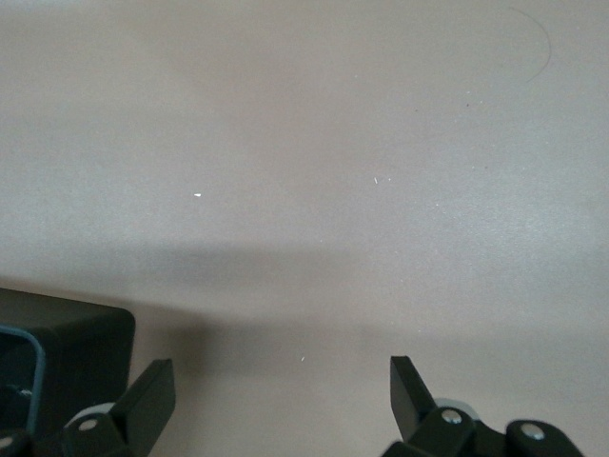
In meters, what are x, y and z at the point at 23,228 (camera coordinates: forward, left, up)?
(0.285, 0.221, 0.001)

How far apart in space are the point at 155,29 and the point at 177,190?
0.125 meters

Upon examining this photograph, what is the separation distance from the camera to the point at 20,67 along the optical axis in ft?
0.940

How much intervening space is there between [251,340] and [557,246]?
0.221 metres

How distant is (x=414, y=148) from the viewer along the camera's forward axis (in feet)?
0.842

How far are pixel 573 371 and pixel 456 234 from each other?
0.391 feet

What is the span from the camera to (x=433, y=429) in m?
0.098

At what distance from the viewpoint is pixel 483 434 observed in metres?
0.101

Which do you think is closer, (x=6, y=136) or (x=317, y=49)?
(x=317, y=49)

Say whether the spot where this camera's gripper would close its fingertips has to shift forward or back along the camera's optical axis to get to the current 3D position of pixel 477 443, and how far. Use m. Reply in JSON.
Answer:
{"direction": "back", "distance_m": 0.066}

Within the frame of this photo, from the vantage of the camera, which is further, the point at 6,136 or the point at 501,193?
the point at 6,136

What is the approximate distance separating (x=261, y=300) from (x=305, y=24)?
20.3 cm

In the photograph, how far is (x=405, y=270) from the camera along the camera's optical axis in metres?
0.256

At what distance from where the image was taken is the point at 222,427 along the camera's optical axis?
26.8cm

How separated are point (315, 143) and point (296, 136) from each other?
0.048ft

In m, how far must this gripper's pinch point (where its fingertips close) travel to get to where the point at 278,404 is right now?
0.120

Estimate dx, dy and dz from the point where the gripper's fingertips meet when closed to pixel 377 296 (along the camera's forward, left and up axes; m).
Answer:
(0.094, -0.060, 0.013)

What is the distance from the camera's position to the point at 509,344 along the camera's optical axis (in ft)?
0.816

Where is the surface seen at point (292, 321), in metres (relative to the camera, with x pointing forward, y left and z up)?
(0.264, 0.010, -0.065)

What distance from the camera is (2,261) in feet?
0.938

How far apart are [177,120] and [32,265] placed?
0.524ft

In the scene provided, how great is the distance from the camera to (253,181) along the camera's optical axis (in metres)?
0.268

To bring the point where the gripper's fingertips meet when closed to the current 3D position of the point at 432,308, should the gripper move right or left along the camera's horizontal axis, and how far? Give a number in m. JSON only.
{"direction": "right", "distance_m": 0.098}

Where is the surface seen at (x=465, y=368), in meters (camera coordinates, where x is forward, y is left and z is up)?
(0.251, -0.109, -0.095)
